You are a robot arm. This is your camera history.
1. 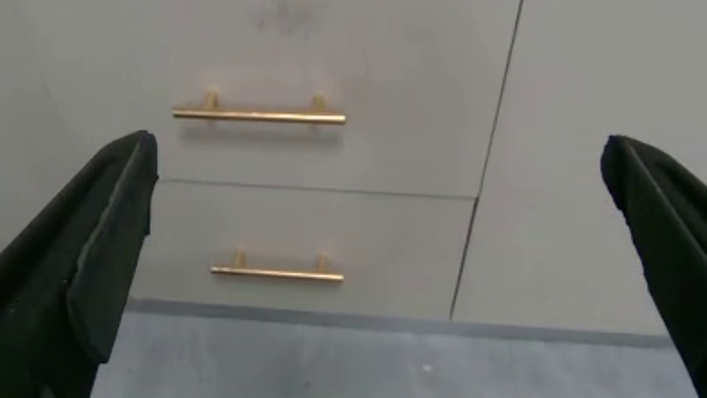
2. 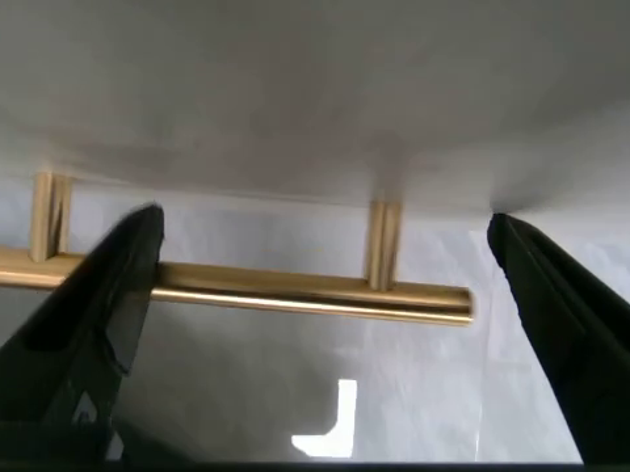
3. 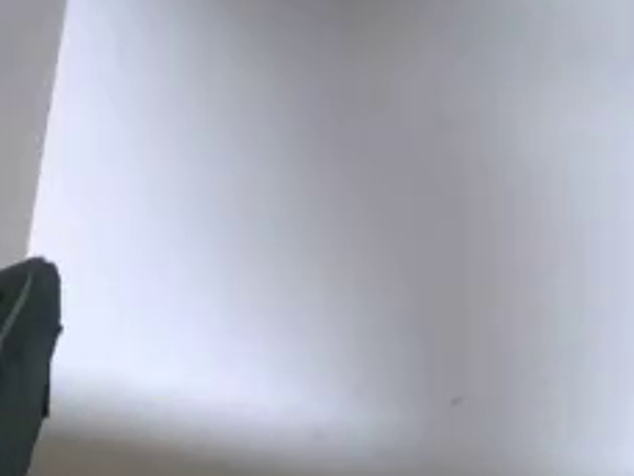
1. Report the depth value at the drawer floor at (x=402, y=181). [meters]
0.394 metres
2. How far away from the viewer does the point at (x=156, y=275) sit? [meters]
0.402 metres
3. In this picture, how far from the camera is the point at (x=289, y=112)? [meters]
0.395 metres
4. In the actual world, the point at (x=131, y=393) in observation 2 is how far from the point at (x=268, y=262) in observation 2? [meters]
0.243 metres
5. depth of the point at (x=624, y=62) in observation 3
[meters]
0.387 metres
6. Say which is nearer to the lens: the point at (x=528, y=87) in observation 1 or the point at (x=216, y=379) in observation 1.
the point at (x=528, y=87) in observation 1
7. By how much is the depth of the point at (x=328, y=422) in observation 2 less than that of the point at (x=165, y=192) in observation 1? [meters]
0.095 metres
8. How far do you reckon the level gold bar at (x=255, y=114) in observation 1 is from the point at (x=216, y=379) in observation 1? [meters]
0.386 metres
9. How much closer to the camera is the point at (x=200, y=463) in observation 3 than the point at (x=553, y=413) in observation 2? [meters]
0.160 metres
